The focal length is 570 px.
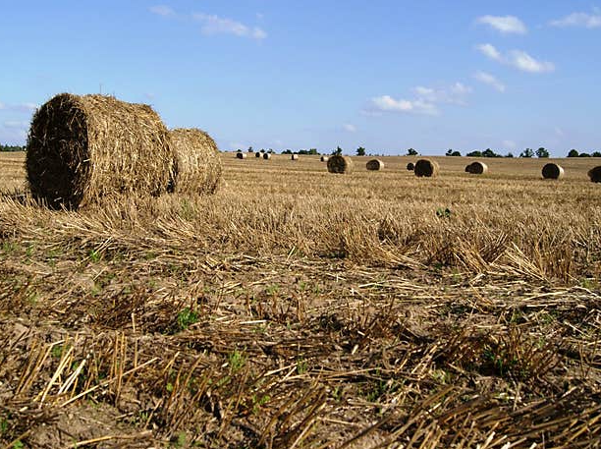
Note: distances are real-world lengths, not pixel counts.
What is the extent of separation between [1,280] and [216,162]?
9.39m

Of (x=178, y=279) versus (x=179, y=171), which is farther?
(x=179, y=171)

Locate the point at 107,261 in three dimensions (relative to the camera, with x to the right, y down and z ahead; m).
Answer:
(-1.95, 0.38, 5.67)

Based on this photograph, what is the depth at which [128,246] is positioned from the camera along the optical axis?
19.9ft

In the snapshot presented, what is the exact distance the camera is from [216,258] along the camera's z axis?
5599 millimetres

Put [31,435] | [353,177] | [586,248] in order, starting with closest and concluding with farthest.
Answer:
[31,435] → [586,248] → [353,177]

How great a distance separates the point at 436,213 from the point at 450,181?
1596 centimetres

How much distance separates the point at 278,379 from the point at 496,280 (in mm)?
2710

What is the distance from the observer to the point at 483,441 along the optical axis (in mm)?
2681

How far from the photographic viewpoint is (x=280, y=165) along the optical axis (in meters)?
39.1

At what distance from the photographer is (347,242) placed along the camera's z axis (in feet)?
20.0

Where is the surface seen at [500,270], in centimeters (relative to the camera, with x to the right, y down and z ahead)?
(185, 43, 535)

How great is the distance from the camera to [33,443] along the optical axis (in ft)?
8.36

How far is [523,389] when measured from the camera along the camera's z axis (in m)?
3.21

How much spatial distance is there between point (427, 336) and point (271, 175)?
69.8 feet

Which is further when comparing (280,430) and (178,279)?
(178,279)

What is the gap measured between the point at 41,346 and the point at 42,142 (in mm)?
8441

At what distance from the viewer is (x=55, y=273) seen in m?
5.18

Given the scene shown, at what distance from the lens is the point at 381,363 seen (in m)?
3.40

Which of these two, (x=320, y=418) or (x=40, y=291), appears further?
(x=40, y=291)

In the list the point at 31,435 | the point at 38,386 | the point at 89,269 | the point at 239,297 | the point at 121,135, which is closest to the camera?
the point at 31,435

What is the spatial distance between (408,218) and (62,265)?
4.61 meters

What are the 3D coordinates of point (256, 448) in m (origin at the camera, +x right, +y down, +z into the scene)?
(-0.20, 1.01, 2.58)
